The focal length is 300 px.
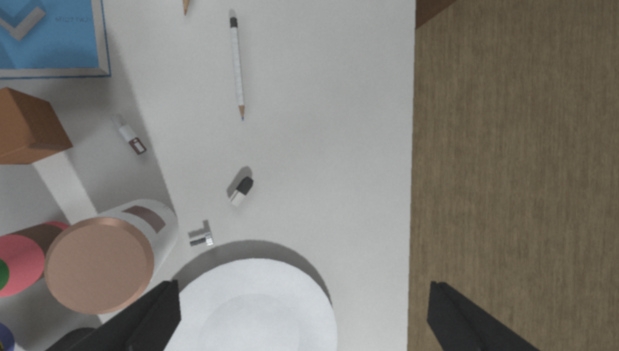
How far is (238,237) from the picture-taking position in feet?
1.12

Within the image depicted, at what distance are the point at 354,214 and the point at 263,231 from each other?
114 millimetres

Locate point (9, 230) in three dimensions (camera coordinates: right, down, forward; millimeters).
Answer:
(-288, 52, 283)

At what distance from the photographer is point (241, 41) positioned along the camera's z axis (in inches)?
13.16

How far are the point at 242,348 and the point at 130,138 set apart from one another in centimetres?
25.8

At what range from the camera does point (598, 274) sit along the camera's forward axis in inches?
70.80

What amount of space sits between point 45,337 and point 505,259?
1.86m

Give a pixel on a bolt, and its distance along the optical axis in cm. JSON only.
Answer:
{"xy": [204, 239], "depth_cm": 32.2}

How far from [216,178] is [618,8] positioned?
2.53 meters

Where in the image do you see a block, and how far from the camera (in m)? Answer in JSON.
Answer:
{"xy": [10, 127], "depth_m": 0.231}

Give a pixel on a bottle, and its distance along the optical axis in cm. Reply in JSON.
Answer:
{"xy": [2, 265], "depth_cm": 20.8}

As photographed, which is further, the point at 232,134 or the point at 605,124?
the point at 605,124

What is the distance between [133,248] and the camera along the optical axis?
203mm

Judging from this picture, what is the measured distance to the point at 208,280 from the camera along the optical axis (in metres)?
0.32

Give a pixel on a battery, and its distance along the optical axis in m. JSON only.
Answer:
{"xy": [128, 133], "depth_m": 0.298}

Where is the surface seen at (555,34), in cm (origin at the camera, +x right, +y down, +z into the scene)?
(131.3, -75.4, 165.9)

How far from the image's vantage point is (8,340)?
28.0 cm

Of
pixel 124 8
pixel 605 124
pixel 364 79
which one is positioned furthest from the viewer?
pixel 605 124

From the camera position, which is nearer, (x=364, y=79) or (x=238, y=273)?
(x=238, y=273)

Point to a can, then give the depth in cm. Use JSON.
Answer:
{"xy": [111, 256], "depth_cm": 19.9}

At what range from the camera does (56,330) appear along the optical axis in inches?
11.66

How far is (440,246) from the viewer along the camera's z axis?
59.50 inches

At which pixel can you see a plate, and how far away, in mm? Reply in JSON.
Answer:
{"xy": [252, 327], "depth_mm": 344}
